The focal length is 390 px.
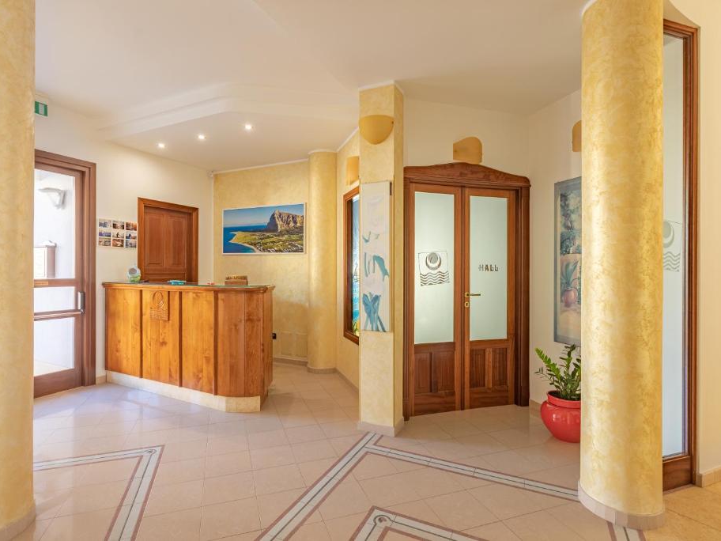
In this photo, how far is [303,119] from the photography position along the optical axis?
13.6 ft

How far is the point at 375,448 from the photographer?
303 cm

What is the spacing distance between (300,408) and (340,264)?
1953mm

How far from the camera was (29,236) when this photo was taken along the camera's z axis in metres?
2.06

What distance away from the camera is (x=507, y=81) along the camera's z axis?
3.33 metres

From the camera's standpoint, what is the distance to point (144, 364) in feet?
14.4

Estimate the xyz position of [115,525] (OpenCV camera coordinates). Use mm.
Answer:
(-1316, 1367, 2052)

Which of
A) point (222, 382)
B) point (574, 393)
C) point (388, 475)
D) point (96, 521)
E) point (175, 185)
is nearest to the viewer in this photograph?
point (96, 521)

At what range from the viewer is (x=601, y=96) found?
222 centimetres

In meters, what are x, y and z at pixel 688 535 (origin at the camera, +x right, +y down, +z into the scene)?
(1.69, 1.37, 2.04)

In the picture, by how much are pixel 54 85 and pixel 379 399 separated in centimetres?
439

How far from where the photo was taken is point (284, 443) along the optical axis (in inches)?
122

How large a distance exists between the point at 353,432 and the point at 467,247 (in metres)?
2.06

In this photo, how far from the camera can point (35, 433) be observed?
3200 millimetres

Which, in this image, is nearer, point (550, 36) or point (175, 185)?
point (550, 36)

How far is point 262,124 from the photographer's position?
426cm

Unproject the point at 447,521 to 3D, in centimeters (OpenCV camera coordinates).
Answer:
(48, 138, 214)

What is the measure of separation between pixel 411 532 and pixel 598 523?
103 cm

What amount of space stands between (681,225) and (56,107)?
593cm

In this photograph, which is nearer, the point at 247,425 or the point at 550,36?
the point at 550,36

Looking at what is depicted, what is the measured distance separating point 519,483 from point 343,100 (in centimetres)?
372

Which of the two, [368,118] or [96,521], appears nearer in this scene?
[96,521]

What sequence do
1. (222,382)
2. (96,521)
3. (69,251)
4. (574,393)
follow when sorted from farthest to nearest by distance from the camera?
(69,251) > (222,382) > (574,393) > (96,521)
